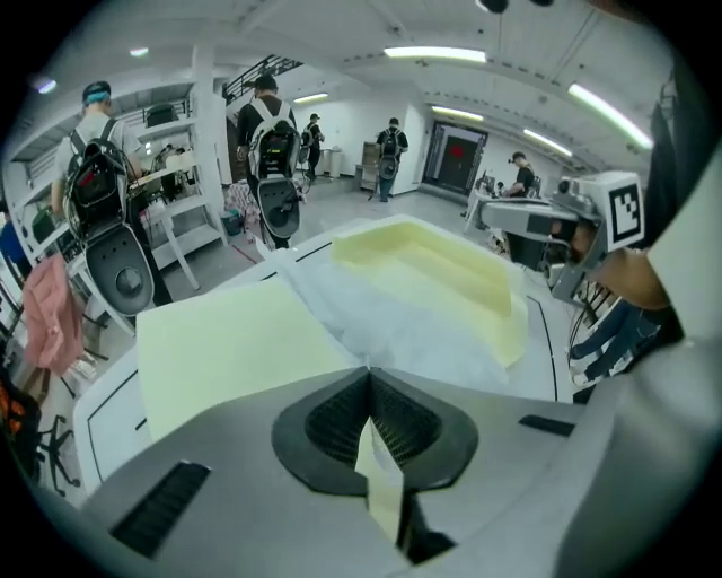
**Please report the distance between the lens and point 336,177.**
Somewhere near 3.98 m.

**Determine the additional camera distance of point 350,175 over point 451,221.**
Looks like 0.64 m.

**Quick one: depth of point 370,143?**
3.36 m.

**How far into the scene is point 355,183, counting from the camera?**
About 4.04 m.

**What is the true 3D distance from point 231,231 to point 336,177?**
Approximately 3.21 m.

**Measure how much further back point 423,134 is relative to point 231,231.**
By about 2.02 m.

